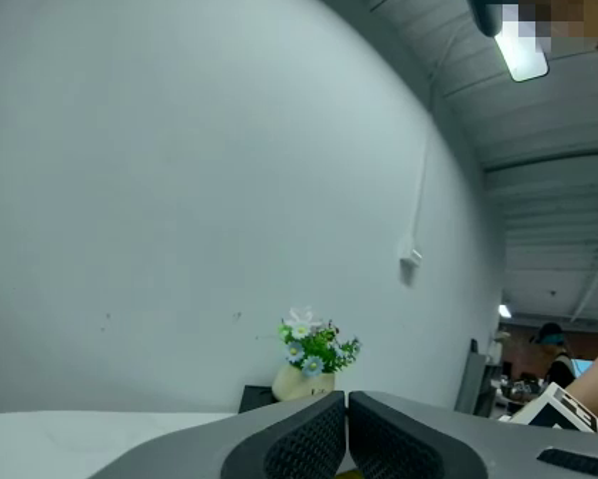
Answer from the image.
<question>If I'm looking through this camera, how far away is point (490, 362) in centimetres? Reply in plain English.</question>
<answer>Approximately 101.5 cm.</answer>
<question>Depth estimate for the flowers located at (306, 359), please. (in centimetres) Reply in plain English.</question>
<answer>It's about 31.0 cm away.</answer>
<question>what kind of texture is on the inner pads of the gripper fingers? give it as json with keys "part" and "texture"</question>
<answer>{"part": "gripper finger pads", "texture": "small raised bumps or a fine grid"}</answer>
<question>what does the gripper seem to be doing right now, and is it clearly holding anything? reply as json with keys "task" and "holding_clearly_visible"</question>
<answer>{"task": "unclear, the gripper is facing a pale wall with its fingers together", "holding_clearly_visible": false}</answer>
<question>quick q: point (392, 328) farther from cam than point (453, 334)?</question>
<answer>no</answer>
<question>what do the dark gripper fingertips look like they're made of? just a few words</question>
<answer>black rubber or plastic</answer>
